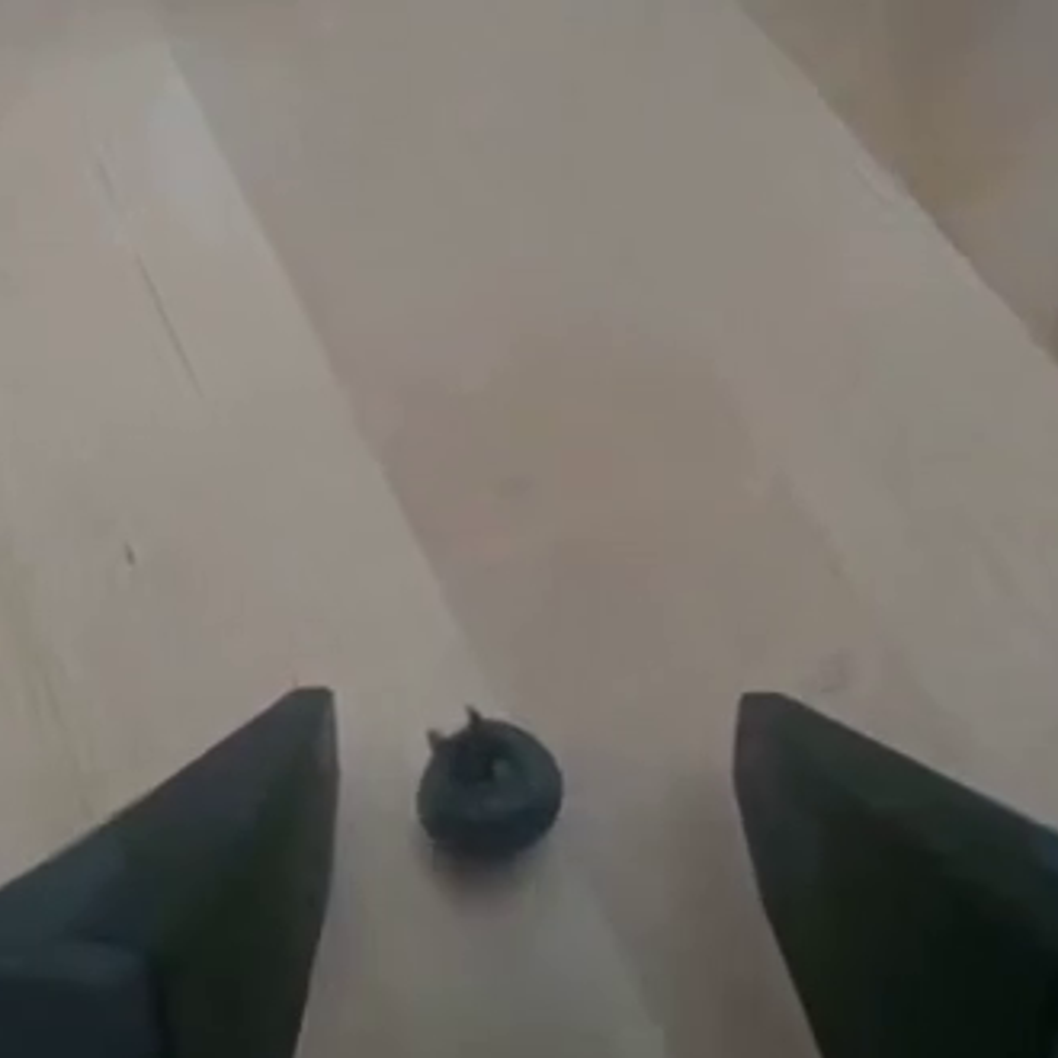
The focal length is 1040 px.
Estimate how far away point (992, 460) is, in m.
0.137
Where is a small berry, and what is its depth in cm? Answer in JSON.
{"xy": [485, 787], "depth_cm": 11.3}
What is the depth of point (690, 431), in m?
0.140
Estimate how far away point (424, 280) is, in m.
0.153
